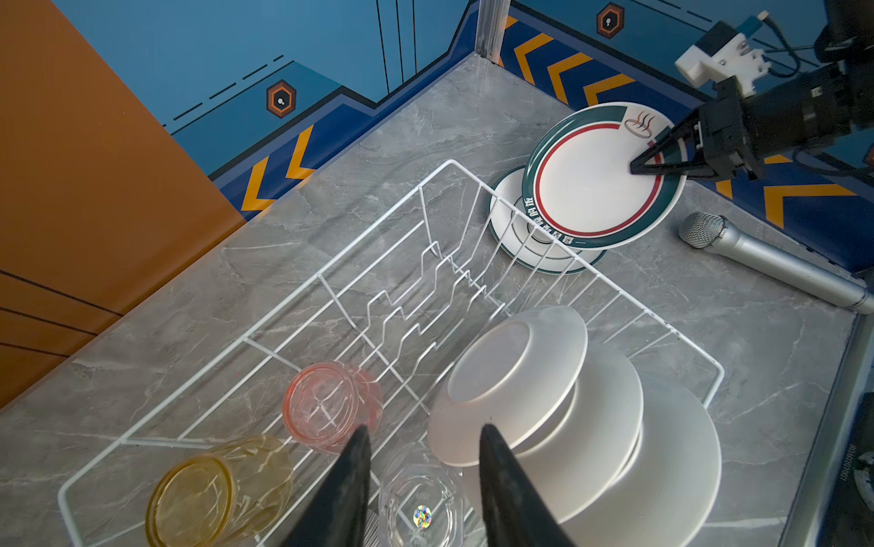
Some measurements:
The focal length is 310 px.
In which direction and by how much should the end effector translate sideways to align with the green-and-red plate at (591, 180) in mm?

right: 222 millimeters

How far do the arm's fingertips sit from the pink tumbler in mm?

approx. 192 millimeters

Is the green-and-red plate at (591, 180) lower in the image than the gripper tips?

no

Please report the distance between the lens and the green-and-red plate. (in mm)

approx. 402 millimeters

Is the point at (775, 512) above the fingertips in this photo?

no

